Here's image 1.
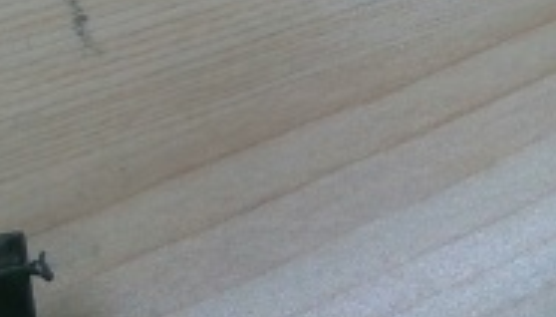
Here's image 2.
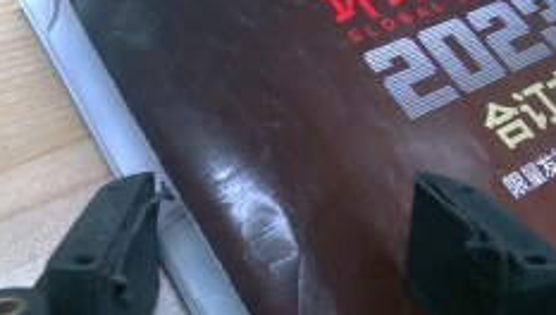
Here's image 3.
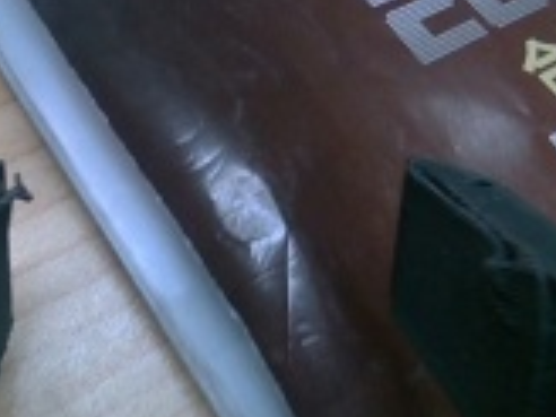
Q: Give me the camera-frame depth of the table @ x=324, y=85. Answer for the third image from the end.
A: 12.1 cm
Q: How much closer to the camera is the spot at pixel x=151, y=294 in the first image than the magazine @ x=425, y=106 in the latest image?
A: 4.4 cm
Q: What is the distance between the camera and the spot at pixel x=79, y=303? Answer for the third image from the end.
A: 9.9 cm
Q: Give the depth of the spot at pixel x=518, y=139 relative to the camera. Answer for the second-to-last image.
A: 13.9 cm
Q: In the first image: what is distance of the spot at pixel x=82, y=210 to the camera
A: 10.7 cm
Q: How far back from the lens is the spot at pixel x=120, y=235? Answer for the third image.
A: 12.2 cm
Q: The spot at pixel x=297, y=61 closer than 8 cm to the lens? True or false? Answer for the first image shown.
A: False
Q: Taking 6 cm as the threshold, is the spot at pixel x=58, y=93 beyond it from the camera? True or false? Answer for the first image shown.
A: True
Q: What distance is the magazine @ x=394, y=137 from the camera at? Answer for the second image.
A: 12.0 cm
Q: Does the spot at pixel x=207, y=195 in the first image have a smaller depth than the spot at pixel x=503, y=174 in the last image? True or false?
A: True
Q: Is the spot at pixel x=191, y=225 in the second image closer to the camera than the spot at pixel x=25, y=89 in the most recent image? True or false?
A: True
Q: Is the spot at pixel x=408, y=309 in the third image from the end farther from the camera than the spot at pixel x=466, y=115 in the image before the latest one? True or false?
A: False
